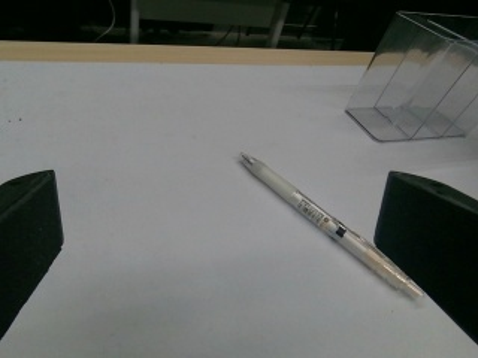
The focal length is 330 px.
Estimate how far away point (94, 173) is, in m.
0.230
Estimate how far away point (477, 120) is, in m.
0.326
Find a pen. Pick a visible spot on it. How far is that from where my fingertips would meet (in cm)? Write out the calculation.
Where the fingertips would meet: at (226, 184), depth ≈ 11.2 cm
Pen: at (359, 246), depth ≈ 20.7 cm
Ahead = object depth - fingertip depth = 20.7 - 11.2 = 9.5 cm
Right of the fingertips ≈ 9.4 cm
Down from the fingertips ≈ 4.2 cm
Straight-line distance = √(ahead² + right² + down²) = √(9.5² + 9.4² + 4.2²) = 14.0 cm
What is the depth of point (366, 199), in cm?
25.3
